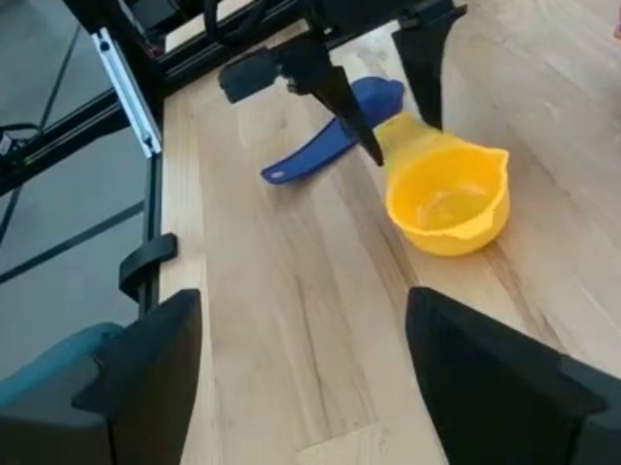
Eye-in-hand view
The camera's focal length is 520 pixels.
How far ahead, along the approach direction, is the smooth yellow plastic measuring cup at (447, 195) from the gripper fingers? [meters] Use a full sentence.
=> The fingertips would draw even with the smooth yellow plastic measuring cup at (447, 195) after a forward move of 0.203 m.
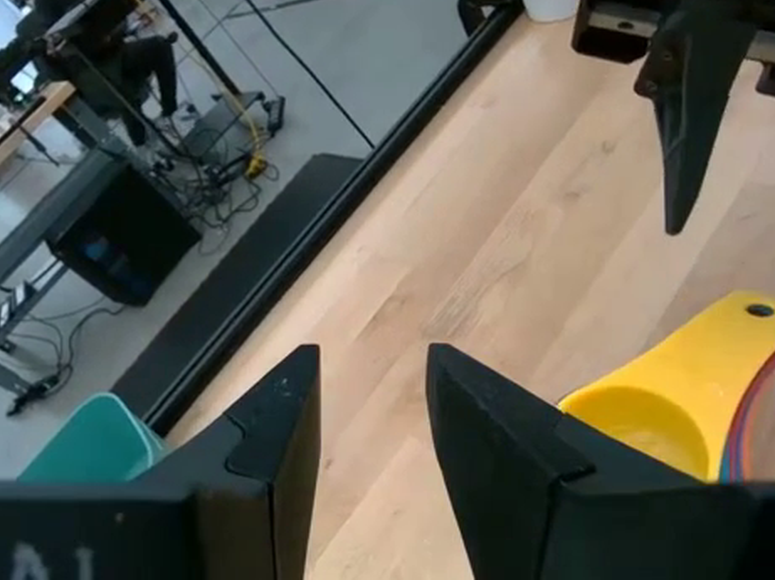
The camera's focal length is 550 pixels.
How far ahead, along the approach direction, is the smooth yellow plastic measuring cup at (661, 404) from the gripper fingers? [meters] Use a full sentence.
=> The fingertips would draw even with the smooth yellow plastic measuring cup at (661, 404) after a forward move of 0.105 m.
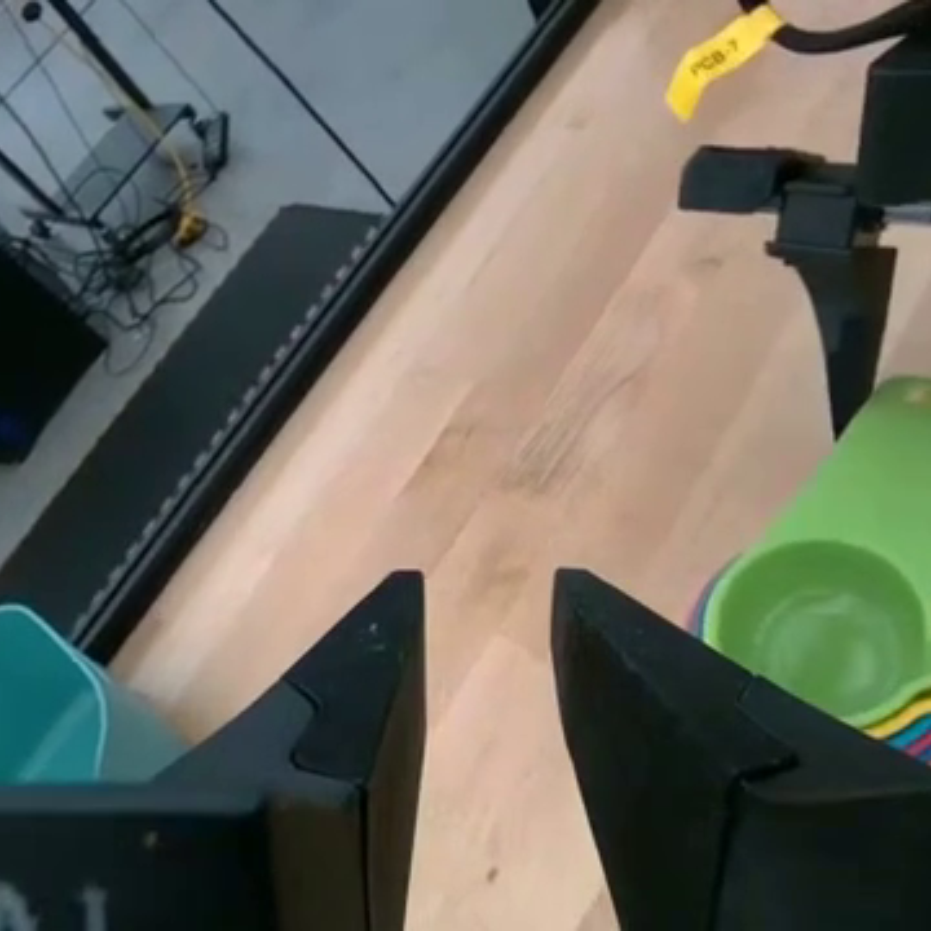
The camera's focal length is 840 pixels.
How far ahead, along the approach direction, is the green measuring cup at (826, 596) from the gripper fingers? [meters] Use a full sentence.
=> The fingertips would draw even with the green measuring cup at (826, 596) after a forward move of 0.139 m.
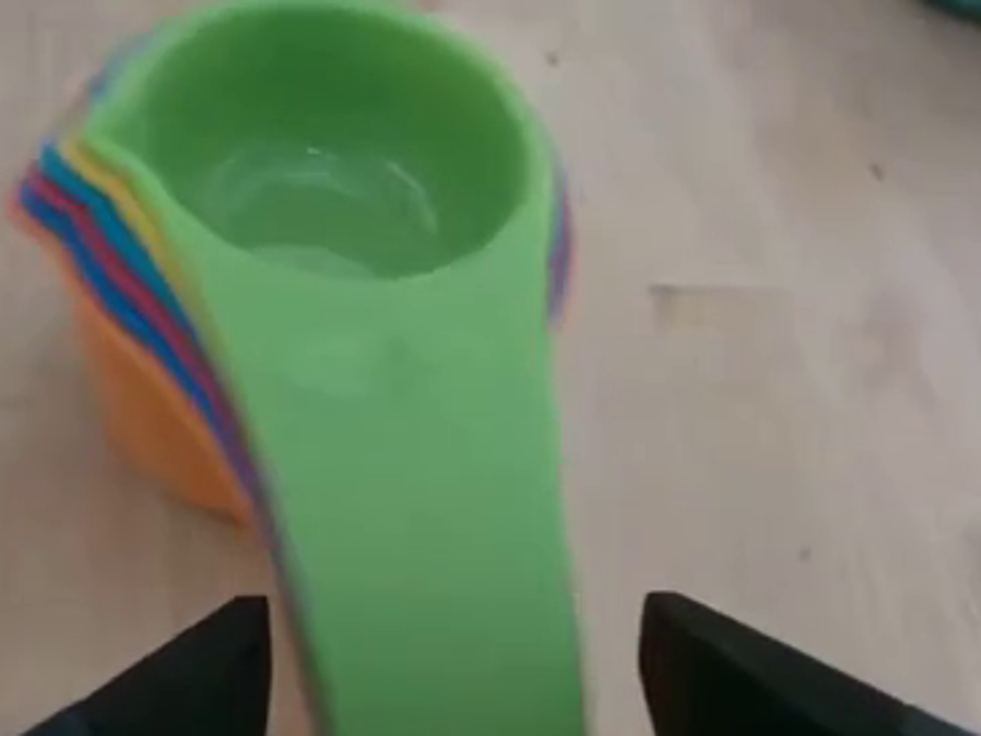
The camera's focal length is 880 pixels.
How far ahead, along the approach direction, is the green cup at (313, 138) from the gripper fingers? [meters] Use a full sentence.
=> The fingertips would draw even with the green cup at (313, 138) after a forward move of 0.052 m.
